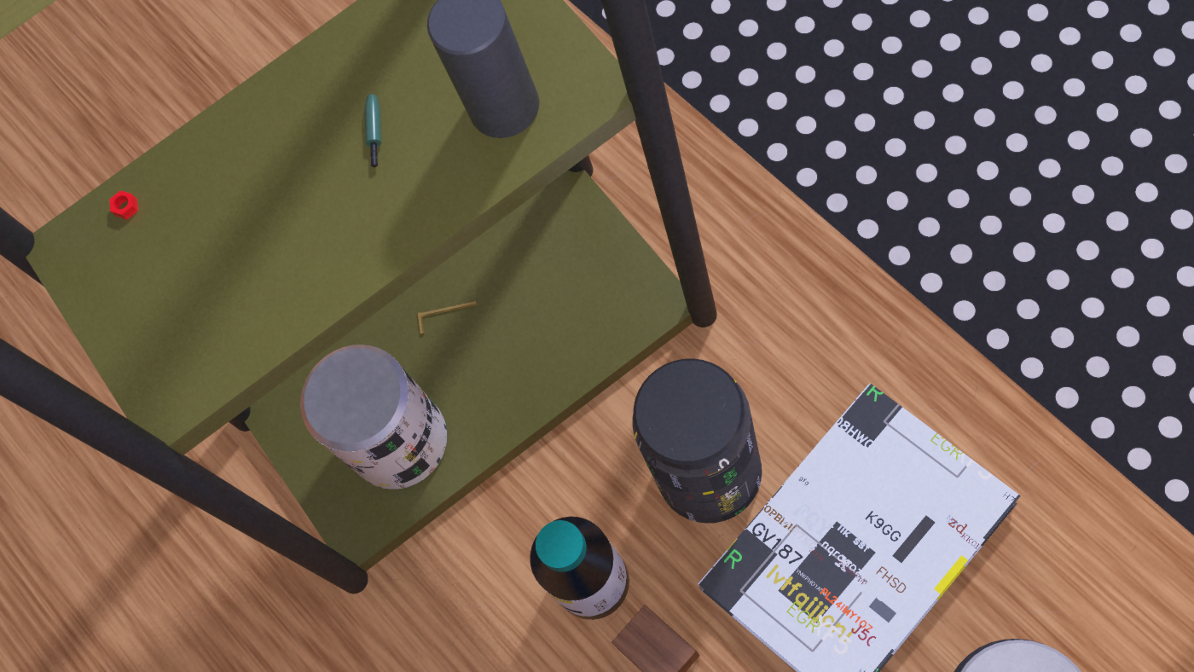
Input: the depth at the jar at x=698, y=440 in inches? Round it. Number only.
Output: 35
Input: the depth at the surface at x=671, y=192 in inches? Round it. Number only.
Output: 34
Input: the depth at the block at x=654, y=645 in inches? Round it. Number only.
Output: 38
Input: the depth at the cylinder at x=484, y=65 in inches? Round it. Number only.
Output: 28
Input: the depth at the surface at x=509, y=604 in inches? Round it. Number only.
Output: 40
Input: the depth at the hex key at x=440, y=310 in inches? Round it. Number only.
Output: 43
